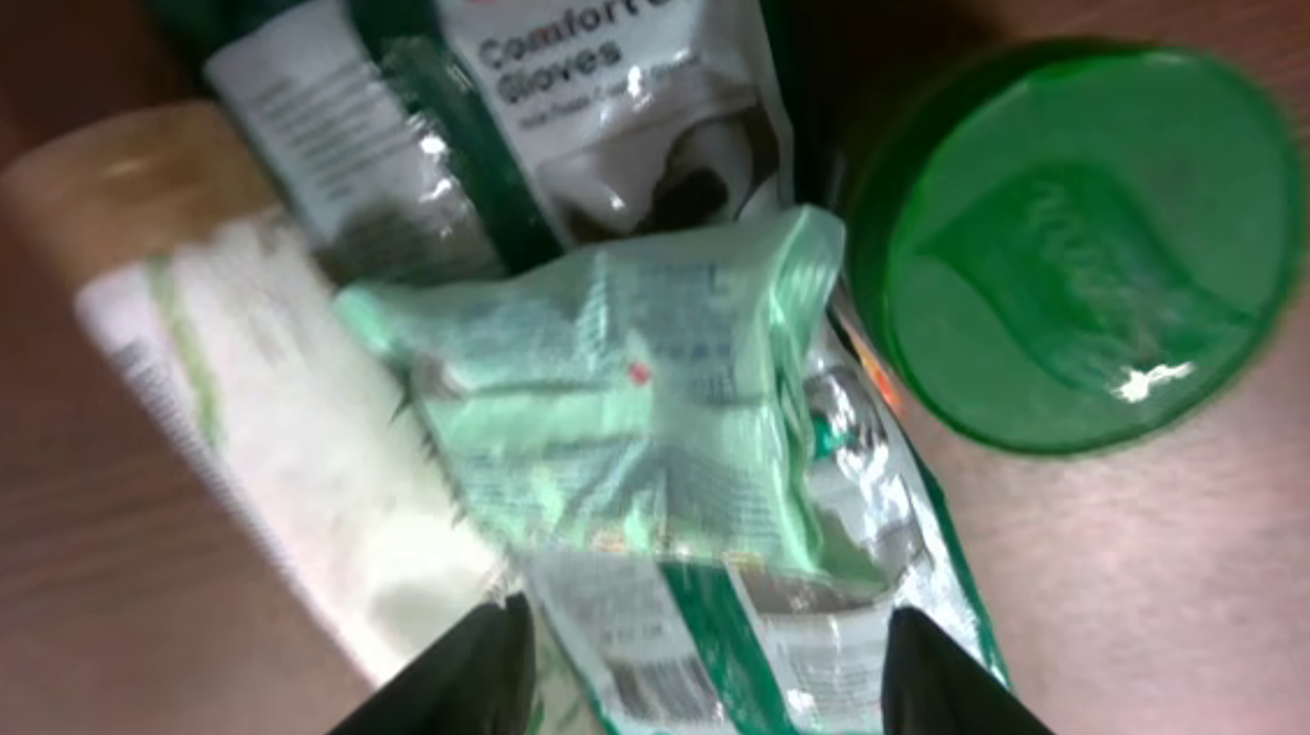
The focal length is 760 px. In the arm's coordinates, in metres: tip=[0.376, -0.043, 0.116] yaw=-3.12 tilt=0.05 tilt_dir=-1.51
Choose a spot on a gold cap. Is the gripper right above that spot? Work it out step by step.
Gold cap: at (128, 188)
Spot straight below the gripper: (688, 449)
Offset right in the image ≈ -0.115 m
Offset up in the image ≈ 0.045 m
Image right, in the arm's axes = (cos(yaw), sin(yaw)) = (cos(-3.12), sin(-3.12)) = (-1.000, -0.022)
Image up, in the arm's axes = (-sin(yaw), cos(yaw)) = (0.022, -1.000)
Move = offset right × image right + offset up × image up = -0.115 × (-1.000, -0.022) + 0.045 × (0.022, -1.000) = (0.116, -0.042) m
Target = tip + move = (0.376, -0.043) + (0.116, -0.042) = (0.492, -0.085) m
Length of the move = √(0.116² + (-0.042)²) = 0.123 m
Lined up (within 0.02 m)? 0.123 ≥ 0.02, so no
